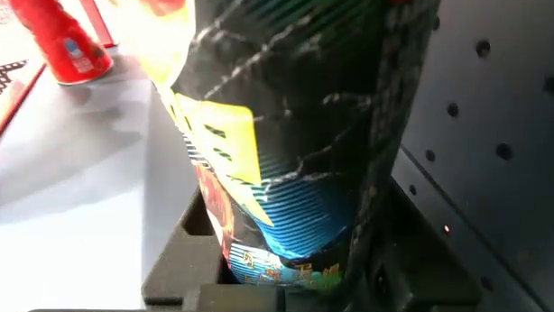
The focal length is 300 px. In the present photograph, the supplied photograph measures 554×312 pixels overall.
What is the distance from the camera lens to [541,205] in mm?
95

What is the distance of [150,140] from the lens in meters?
0.267

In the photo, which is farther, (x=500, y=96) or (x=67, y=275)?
(x=67, y=275)

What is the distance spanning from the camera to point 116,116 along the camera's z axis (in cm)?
29.2

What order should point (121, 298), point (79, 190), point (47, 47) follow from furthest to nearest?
point (47, 47)
point (79, 190)
point (121, 298)

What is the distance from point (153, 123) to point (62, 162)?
82mm

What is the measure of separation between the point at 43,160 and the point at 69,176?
0.040 metres

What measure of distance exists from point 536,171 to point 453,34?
53mm

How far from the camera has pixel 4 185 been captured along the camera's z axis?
0.235 m

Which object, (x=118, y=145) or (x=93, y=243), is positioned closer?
(x=93, y=243)

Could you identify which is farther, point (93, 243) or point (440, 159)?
point (93, 243)

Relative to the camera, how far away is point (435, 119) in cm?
12.8

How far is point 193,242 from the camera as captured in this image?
0.082 meters

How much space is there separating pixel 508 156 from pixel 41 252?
0.258 metres

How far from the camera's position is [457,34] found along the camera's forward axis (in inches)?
4.16

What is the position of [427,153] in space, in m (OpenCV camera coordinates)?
(0.071, -0.001, 0.141)

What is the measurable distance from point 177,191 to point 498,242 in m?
0.196

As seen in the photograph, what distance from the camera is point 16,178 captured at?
0.240 metres

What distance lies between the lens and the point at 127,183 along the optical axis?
231mm

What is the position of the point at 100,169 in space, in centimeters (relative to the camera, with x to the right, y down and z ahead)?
(-14.6, 1.1, 24.3)

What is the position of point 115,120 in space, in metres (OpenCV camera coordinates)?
(-0.159, -0.035, 0.289)

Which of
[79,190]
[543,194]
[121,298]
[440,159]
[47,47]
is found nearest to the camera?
[543,194]

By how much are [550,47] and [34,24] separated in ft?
1.248
